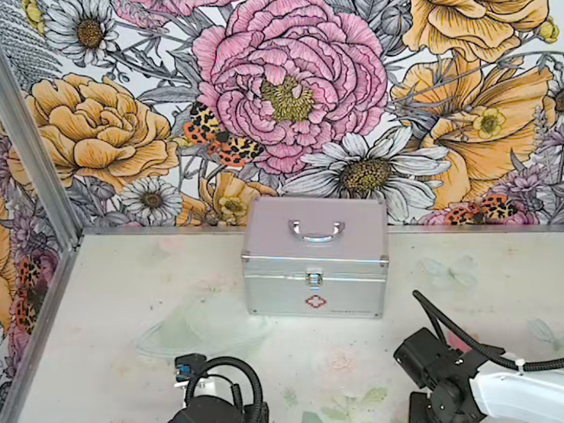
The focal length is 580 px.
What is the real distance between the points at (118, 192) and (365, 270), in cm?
57.1
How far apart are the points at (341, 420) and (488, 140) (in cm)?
58.9
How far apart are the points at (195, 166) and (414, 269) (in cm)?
48.6
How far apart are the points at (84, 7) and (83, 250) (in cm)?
49.6
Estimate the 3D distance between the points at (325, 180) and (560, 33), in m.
0.49
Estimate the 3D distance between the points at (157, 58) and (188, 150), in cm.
18.7
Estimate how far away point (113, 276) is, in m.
1.16
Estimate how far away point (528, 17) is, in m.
0.93
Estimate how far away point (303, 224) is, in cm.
101.8
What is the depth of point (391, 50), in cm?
97.4
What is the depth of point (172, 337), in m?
1.07
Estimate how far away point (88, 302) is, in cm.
111.9
